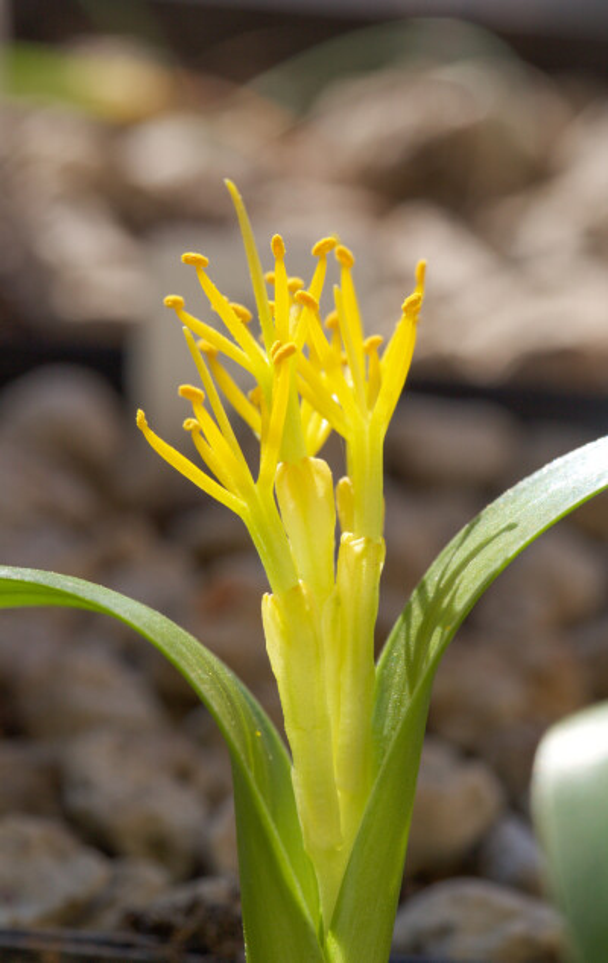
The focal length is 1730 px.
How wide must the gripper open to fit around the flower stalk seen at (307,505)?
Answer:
1.6 cm.
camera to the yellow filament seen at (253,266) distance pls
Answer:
12.2 cm.
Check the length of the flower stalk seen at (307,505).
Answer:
5.2 cm.
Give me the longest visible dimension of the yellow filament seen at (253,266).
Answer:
1.2 cm.
